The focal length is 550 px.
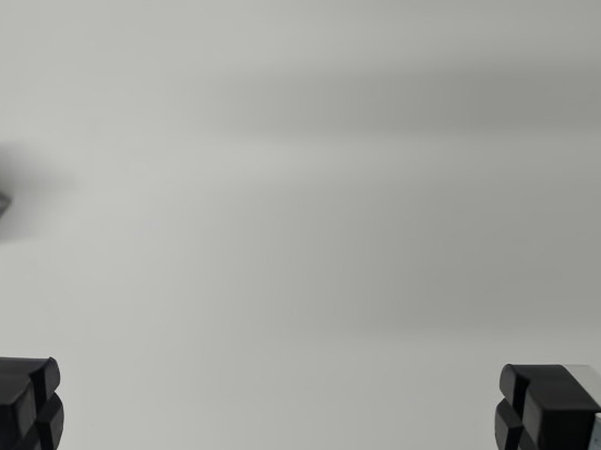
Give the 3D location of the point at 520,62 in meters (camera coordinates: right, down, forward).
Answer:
(0.174, -0.128, 0.442)

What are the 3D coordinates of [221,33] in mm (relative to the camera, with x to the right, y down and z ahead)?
(-60, -147, 426)

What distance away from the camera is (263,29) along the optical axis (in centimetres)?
42.8

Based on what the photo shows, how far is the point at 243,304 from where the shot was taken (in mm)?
466

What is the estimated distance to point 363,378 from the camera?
1.589 feet

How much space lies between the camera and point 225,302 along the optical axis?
465 millimetres

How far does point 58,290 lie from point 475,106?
0.371 meters

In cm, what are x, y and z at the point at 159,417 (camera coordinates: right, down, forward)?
(-12.3, 16.9, 48.1)

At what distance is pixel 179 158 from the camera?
1.450 ft

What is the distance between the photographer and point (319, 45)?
43.2cm

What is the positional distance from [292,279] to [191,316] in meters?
0.092

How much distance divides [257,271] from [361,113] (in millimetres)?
155

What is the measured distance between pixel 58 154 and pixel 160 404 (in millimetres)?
228

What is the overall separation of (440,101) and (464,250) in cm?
12.4

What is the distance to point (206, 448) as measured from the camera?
1.604 feet

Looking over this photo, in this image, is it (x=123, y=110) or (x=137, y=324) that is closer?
(x=123, y=110)

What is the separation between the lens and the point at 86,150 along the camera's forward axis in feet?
1.434

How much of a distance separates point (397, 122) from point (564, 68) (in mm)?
138

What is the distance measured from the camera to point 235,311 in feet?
1.532

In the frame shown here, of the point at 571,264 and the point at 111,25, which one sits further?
the point at 571,264

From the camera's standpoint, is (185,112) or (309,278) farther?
(309,278)
